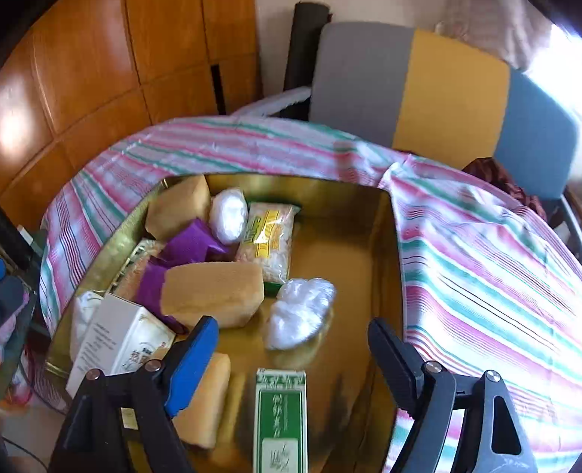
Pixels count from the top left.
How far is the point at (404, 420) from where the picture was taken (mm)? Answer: about 110 mm
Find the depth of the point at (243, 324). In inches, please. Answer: about 7.0 in
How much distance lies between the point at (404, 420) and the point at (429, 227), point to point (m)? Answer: about 0.212 m
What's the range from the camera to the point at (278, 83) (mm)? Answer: about 1159 mm
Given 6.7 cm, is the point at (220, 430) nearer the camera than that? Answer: nope
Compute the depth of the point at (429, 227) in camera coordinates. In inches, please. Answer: about 9.5 in
